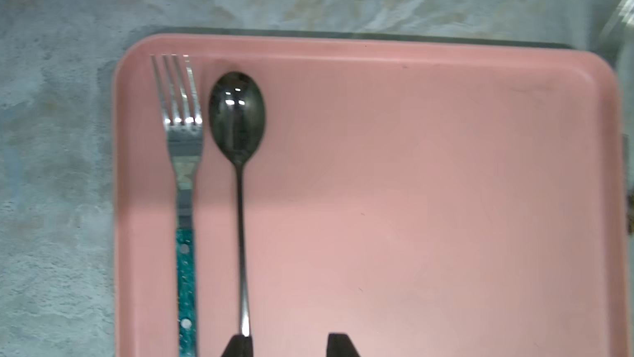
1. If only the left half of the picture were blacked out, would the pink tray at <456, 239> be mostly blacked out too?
no
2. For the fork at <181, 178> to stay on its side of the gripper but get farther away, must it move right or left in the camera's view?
left
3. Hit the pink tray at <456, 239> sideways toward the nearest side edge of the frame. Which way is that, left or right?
right
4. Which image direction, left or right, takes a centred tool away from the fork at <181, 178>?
right
